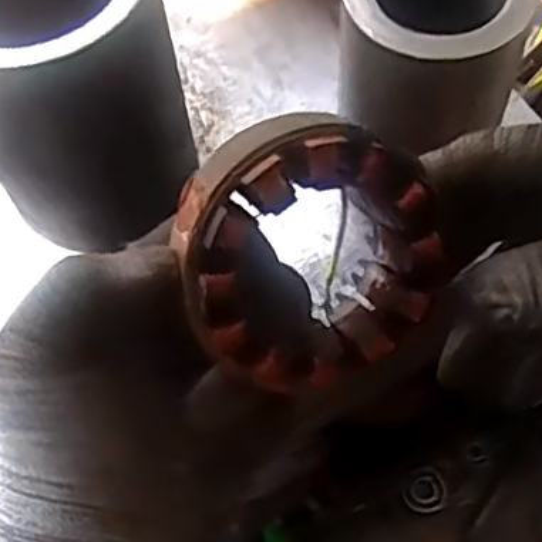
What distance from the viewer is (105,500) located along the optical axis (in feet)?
0.774

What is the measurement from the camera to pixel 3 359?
233mm

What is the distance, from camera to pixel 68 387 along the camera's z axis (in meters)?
0.234

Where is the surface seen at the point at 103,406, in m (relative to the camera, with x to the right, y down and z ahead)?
(-0.051, 0.041, 0.240)

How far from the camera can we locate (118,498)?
0.783 feet

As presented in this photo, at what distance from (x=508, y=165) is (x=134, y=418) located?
0.151 m

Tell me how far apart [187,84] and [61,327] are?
331 millimetres

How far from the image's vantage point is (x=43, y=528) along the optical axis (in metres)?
0.230

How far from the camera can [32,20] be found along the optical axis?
14.12 inches

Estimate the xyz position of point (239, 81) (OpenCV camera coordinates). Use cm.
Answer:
(-2.0, -12.1, 53.5)

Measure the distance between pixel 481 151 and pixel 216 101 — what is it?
0.280m

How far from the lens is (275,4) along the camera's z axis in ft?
1.845

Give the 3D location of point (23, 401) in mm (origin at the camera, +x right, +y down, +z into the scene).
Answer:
(-72, 38, 230)

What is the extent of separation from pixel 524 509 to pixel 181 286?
2.253 feet

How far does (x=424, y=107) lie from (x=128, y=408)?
23.5 cm

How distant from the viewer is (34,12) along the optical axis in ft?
1.181

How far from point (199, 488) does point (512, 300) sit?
0.120 meters

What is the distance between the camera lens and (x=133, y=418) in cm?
24.7
